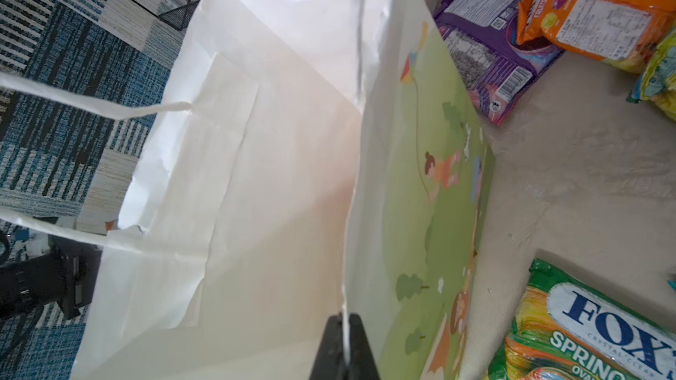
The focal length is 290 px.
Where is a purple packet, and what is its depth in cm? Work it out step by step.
Pixel: (475, 17)
Endpoints: (439, 4), (531, 84)
Apparent span = √((531 − 439)² + (84 − 4)²) = 122 px
Real span ≈ 14.6 cm
Distance from the camera = focal length × real span ÷ apparent span = 290 × 14.6 ÷ 122 = 34.7 cm
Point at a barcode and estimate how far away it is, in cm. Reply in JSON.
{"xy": [513, 84], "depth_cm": 30.2}
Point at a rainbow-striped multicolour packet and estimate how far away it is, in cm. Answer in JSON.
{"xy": [588, 370], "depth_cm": 21.2}
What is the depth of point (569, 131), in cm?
28.6
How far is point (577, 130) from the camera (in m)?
0.282
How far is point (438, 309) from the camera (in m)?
0.182
